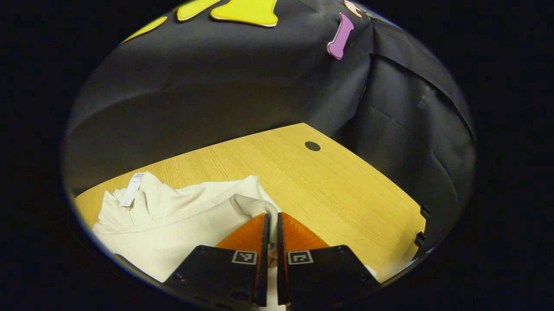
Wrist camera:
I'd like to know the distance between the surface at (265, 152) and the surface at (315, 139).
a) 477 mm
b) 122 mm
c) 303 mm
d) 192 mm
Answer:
d) 192 mm
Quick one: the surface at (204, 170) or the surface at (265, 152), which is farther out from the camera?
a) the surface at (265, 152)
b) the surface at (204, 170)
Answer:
a) the surface at (265, 152)
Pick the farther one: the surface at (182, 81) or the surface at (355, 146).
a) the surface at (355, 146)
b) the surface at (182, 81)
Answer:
a) the surface at (355, 146)
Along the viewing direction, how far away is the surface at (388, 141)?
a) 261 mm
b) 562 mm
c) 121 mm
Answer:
b) 562 mm
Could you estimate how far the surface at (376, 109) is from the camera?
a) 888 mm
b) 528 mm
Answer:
b) 528 mm
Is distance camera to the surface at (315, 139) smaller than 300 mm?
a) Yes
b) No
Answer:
b) No
